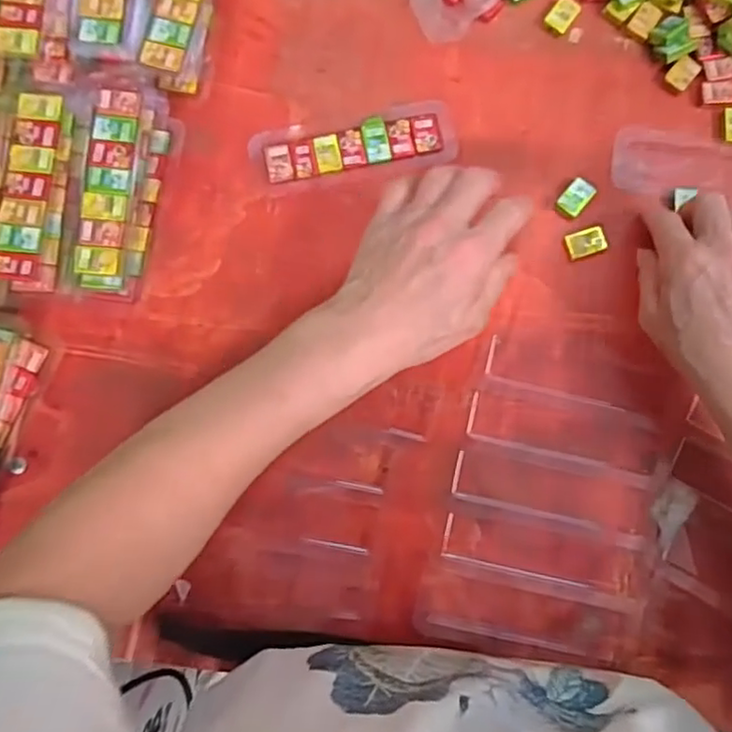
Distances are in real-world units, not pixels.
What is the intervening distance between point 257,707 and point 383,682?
62mm

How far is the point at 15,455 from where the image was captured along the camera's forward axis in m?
0.431

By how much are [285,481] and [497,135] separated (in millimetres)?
277

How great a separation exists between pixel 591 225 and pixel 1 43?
40.5cm

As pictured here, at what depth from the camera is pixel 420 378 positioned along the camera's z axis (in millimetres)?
416

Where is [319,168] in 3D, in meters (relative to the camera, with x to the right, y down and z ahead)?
(-0.030, -0.135, 0.423)

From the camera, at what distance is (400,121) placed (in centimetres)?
42.1

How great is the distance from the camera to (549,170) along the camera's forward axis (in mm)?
414

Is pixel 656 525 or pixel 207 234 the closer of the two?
pixel 656 525

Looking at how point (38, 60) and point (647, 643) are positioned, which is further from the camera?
point (38, 60)

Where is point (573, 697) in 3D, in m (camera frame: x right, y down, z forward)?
(0.114, 0.179, 0.338)

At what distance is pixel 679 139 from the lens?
0.408 meters

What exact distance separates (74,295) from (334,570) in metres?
0.245

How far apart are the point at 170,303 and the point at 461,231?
212 millimetres

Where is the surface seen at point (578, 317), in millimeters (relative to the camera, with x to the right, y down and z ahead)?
(148, -33, 412)

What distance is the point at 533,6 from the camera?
422 mm

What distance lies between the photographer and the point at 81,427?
1.418 feet

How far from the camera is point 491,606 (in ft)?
1.301

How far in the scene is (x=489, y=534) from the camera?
404 mm
